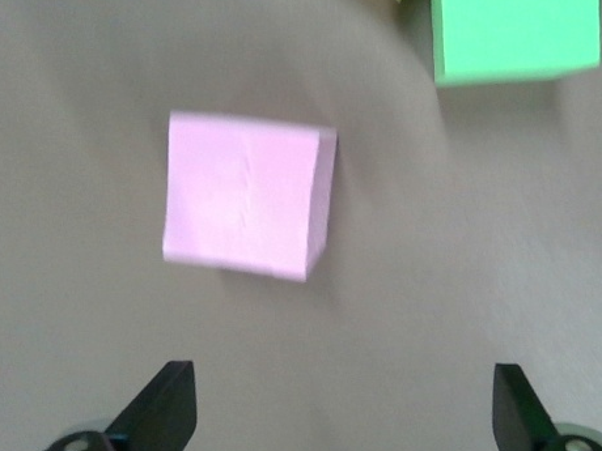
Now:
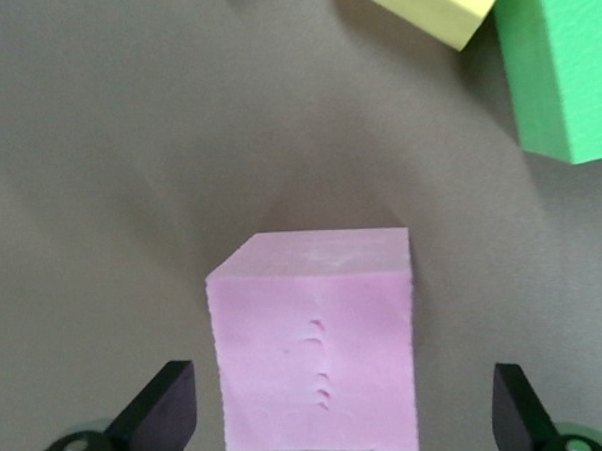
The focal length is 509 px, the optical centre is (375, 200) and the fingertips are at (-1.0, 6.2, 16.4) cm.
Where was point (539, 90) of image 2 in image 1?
[438, 26]
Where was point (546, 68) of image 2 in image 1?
[439, 5]
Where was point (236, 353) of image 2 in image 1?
[182, 177]
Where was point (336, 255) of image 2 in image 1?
[271, 124]
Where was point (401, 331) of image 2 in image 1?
[305, 179]
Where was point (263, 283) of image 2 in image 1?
[211, 126]
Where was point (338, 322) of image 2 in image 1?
[260, 165]
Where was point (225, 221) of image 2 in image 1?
[197, 102]
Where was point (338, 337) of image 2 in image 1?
[259, 177]
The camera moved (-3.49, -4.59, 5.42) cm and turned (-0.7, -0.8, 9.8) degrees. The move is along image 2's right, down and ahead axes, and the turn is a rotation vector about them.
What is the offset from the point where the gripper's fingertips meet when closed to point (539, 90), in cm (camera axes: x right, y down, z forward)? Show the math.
In image 1: (438, 26)
Lens distortion: small
With the camera's turn undone = (438, 26) rotated by (0.7, 0.8, -9.8) degrees = (414, 10)
Disparity in x = 414 - 539 = -125 px
Pixels from centre = 414 - 375 = 39 px
Depth = (focal length * move right - pixels from centre * move ahead) / disparity = (509 * (-3.49) - 39 * 5.42) / (-125) = (-1776.41 - 211.38) / (-125) = -1987.79 / (-125) = 15.9 cm
Right of the camera = (x - centre x) * depth / focal length = (539 - 375) * 15.9 / 509 = 5.1 cm
Down from the camera = (y - centre y) * depth / focal length = (90 - 200) * 15.9 / 509 = -3.4 cm
From the fingertips = (right, down, depth) - fingertips = (5.1, -3.4, 15.9) - (-1.0, 6.2, 16.4) = (6.1, -9.6, -0.5) cm
Between the fingers? no
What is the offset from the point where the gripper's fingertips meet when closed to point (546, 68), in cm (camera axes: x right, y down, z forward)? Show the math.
In image 1: (439, 5)
Lens distortion: small
With the camera's turn undone = (439, 5) rotated by (0.7, 0.8, -9.8) degrees = (412, -11)
Disparity in x = 412 - 546 = -134 px
Pixels from centre = 412 - 375 = 37 px
Depth = (focal length * move right - pixels from centre * move ahead) / disparity = (509 * (-3.49) - 37 * 5.42) / (-134) = (-1776.41 - 200.54) / (-134) = -1976.95 / (-134) = 14.8 cm
Right of the camera = (x - centre x) * depth / focal length = (546 - 375) * 14.8 / 509 = 5.0 cm
Down from the camera = (y - centre y) * depth / focal length = (68 - 200) * 14.8 / 509 = -3.8 cm
From the fingertips = (right, down, depth) - fingertips = (5.0, -3.8, 14.8) - (-1.0, 6.2, 16.4) = (6.0, -10.0, -1.6) cm
Between the fingers? no
